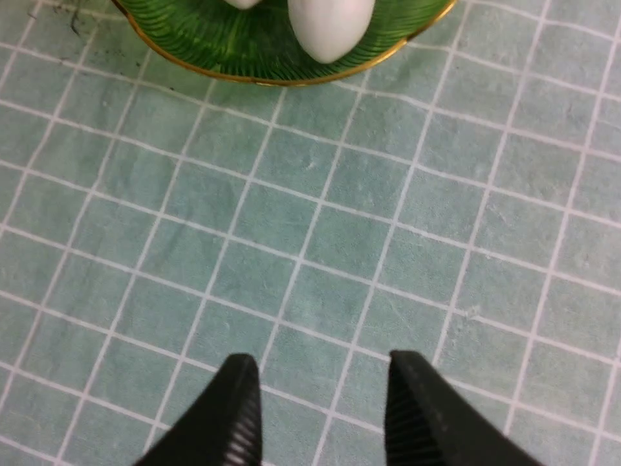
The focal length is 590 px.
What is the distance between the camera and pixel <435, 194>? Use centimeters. 37.2
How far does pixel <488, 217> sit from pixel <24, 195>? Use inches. 11.9
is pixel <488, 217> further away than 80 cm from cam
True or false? False
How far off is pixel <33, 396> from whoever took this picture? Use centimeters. 36.0
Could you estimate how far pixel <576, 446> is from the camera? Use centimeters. 33.2
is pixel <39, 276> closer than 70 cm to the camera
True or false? True
